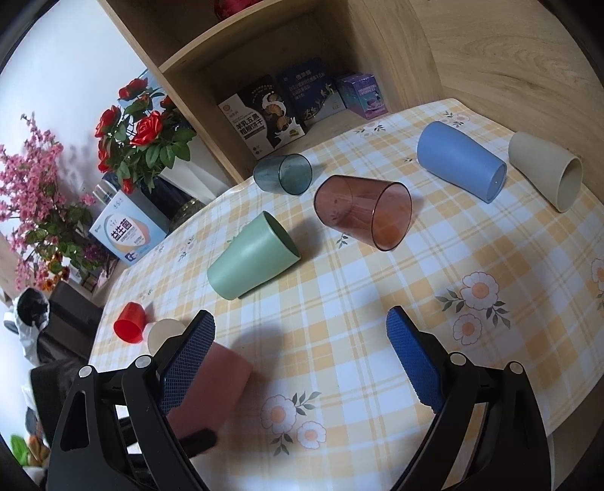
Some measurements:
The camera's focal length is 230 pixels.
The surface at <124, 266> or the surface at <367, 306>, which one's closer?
the surface at <367, 306>

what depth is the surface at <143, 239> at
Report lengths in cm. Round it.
approximately 69 centimeters

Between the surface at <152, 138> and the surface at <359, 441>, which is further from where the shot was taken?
the surface at <152, 138>

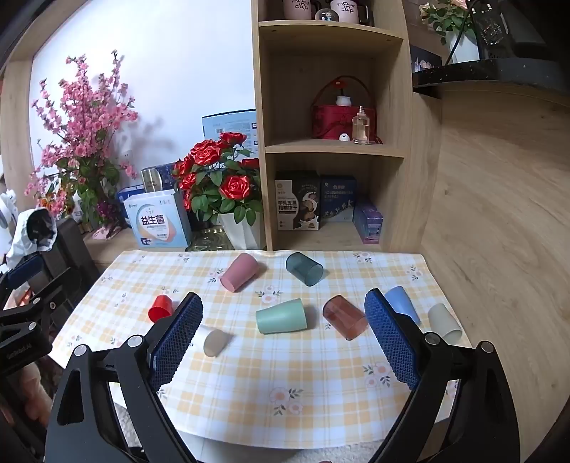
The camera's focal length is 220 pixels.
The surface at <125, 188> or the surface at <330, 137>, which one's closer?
the surface at <330, 137>

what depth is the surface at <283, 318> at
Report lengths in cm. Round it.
approximately 45 centimeters

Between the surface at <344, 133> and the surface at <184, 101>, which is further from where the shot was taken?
the surface at <184, 101>

